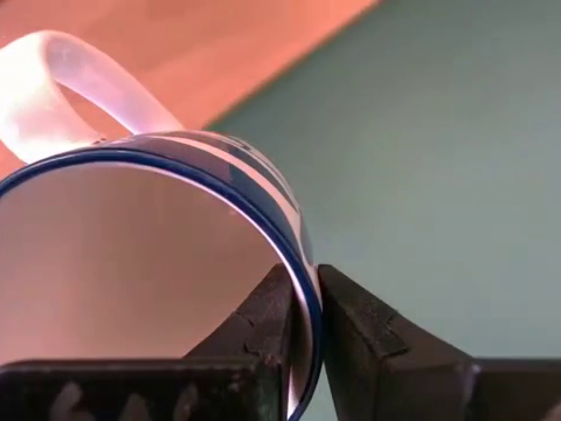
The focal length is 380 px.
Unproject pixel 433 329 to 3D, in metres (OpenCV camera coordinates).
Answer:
(0.103, 0.080, 0.257)

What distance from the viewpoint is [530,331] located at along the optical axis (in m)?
0.262

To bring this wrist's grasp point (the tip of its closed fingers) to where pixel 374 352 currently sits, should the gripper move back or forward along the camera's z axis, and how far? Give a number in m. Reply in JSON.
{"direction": "back", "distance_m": 0.045}

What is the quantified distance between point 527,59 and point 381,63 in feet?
0.299

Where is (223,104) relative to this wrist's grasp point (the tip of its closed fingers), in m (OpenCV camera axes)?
(-0.035, -0.071, 0.073)

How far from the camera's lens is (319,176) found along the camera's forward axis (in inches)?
9.29

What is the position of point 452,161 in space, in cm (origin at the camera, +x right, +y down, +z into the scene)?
(10.8, -3.0, 24.1)

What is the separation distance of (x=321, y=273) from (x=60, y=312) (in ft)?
0.254

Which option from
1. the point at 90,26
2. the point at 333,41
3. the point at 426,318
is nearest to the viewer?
the point at 90,26

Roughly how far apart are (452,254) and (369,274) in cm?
5.6

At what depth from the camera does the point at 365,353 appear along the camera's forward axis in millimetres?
69

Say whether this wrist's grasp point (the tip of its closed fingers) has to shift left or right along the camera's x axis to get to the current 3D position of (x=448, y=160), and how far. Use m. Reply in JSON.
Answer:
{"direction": "right", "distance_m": 0.098}

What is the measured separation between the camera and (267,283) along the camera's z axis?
91 mm

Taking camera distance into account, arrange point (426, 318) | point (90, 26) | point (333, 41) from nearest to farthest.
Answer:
point (90, 26), point (333, 41), point (426, 318)

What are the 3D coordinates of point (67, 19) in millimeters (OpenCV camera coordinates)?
(-101, -90, 174)

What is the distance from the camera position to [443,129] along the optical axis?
0.238 meters

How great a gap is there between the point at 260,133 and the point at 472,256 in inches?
6.30

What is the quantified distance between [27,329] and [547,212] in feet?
0.947

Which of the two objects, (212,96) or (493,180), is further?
(493,180)

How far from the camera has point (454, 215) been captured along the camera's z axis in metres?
0.246

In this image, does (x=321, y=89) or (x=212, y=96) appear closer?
(x=212, y=96)

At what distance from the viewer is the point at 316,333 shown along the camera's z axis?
87 mm

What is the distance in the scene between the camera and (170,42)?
0.178m

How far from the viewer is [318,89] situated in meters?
0.228

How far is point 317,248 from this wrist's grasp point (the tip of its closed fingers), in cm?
13.4

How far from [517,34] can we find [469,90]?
43 mm

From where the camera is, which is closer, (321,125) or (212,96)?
(212,96)
